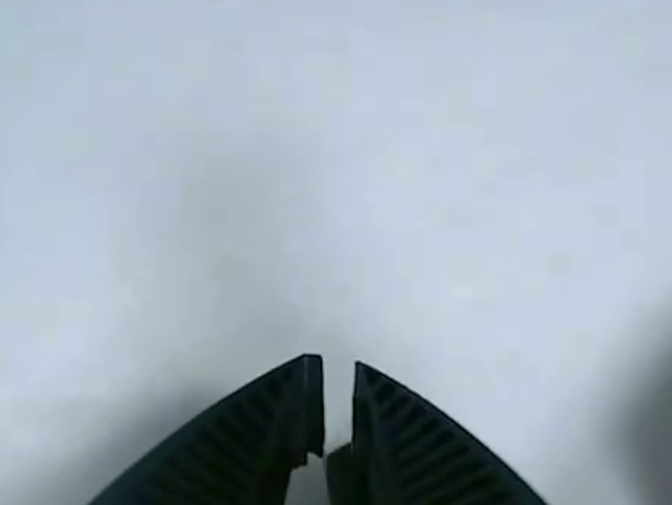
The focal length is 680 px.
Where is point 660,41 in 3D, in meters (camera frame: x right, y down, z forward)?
(0.107, -0.069, 0.225)

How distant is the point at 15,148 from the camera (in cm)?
18.4

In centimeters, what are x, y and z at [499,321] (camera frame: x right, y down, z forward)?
(3.8, 1.6, 15.6)

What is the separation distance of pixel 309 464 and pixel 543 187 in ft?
0.322

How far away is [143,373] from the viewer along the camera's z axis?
14.5 cm

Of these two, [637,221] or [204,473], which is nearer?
[204,473]

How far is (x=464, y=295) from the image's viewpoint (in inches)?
6.30

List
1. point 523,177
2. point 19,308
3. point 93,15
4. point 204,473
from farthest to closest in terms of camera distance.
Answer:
1. point 93,15
2. point 523,177
3. point 19,308
4. point 204,473

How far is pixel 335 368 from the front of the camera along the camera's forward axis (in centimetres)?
14.7

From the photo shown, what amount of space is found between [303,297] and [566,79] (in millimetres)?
114

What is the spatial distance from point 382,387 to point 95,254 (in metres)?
0.081

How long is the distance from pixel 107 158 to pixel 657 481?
15.1cm

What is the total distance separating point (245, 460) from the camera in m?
0.101

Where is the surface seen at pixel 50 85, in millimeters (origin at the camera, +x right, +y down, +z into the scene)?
(-80, -47, 200)

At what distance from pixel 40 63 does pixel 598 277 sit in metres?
0.166

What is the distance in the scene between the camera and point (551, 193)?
0.181 m

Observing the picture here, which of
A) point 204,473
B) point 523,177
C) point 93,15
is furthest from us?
point 93,15

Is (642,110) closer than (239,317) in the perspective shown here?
No

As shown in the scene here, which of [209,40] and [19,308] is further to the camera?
[209,40]

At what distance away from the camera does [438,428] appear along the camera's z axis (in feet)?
0.357

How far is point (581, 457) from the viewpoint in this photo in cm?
13.7

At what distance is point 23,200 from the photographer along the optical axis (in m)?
0.173

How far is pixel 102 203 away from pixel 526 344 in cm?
10.8
